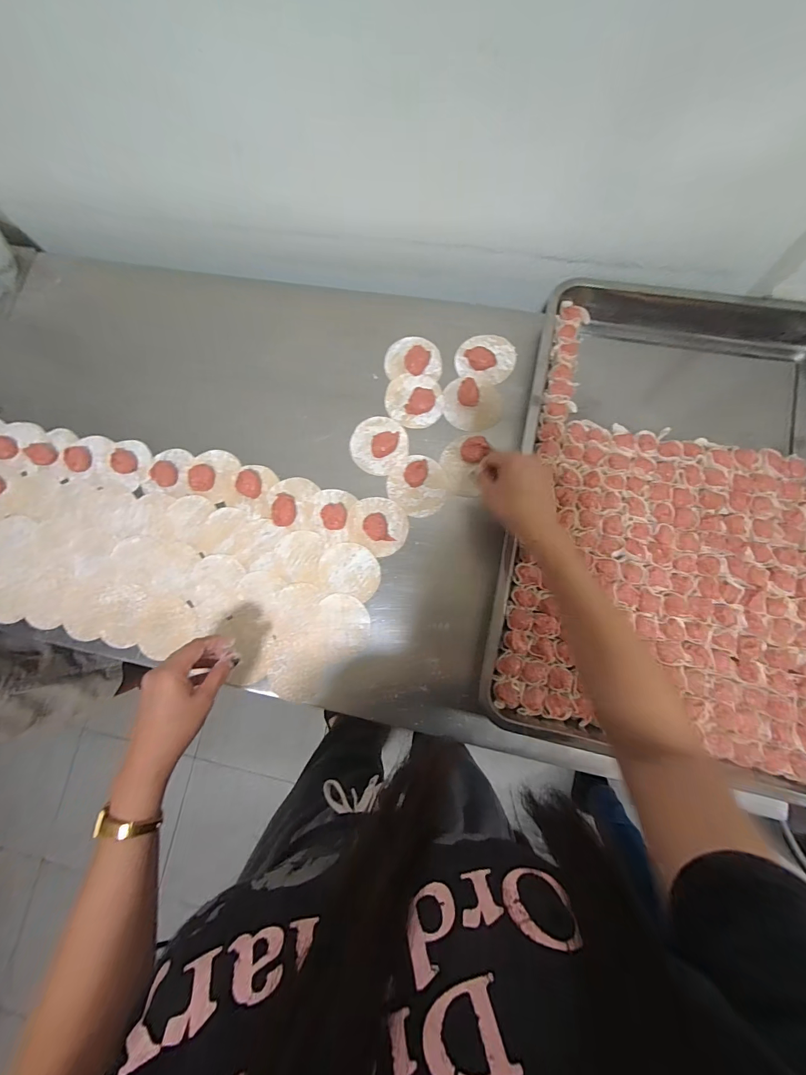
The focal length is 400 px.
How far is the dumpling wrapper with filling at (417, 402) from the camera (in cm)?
57.7
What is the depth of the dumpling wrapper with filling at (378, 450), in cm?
56.9
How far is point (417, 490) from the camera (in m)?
0.533
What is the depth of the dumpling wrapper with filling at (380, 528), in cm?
54.4
